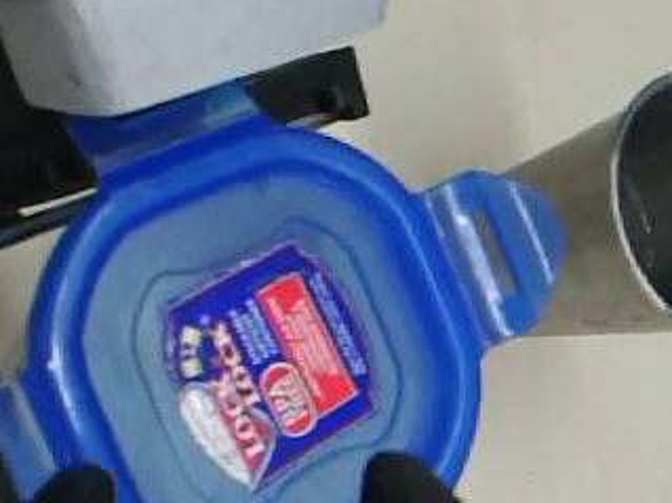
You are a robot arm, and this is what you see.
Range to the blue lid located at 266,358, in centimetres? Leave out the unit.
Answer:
21.7
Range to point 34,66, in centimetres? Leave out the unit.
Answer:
18.0
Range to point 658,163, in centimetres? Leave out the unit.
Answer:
40.4
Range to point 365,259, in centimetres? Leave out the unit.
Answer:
23.7
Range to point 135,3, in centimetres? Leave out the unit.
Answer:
17.2
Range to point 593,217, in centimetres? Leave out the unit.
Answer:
35.0
